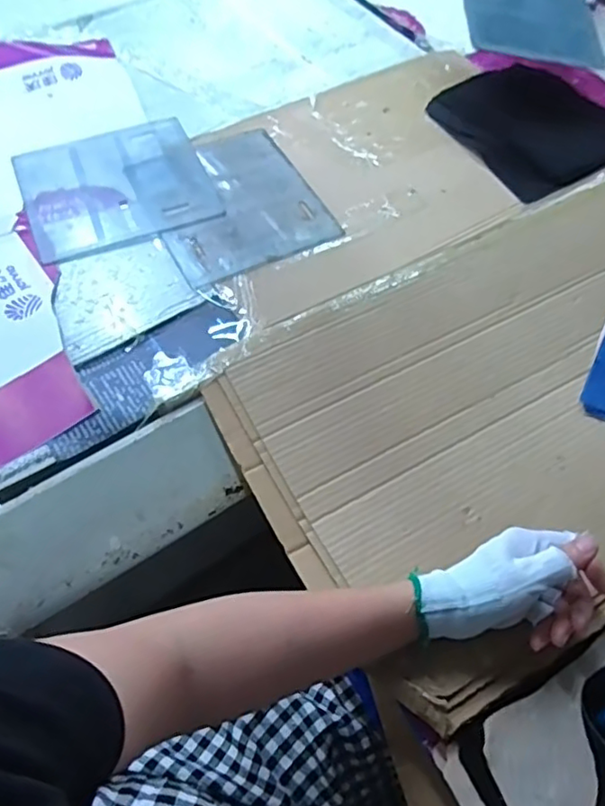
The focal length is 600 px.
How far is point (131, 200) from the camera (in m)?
0.724
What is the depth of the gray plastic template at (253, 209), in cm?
72.1
